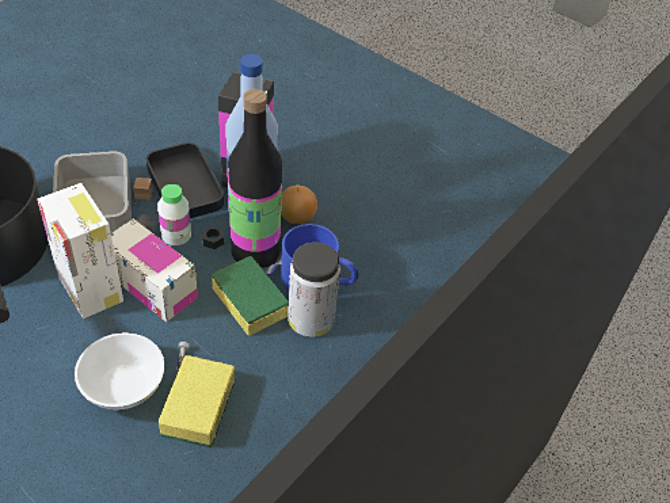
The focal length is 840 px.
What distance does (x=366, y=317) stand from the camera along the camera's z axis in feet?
4.05

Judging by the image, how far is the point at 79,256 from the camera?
110.9 centimetres

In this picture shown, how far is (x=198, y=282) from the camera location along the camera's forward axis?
1.26 meters

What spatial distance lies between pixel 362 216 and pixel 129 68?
1.878 ft

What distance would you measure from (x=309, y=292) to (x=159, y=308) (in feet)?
0.75

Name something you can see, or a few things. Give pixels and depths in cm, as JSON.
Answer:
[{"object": "sponge", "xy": [250, 294], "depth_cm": 120.4}, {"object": "bottle", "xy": [255, 187], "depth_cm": 115.4}, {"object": "bowl", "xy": [120, 370], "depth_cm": 113.9}]

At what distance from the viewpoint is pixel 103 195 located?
4.462 ft

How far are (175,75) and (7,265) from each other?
552 millimetres

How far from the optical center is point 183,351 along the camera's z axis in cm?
115.9

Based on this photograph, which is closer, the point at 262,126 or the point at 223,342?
the point at 262,126

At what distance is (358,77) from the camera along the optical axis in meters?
1.62

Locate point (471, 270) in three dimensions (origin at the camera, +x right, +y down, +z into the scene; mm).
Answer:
(104, 15, 640)

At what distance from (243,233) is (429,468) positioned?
48.9 cm

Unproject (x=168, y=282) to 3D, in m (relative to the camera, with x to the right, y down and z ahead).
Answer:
(-0.230, 0.043, 1.156)

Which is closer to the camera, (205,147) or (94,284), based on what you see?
(94,284)

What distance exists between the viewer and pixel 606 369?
223.0 cm

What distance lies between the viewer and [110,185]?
1.38 metres
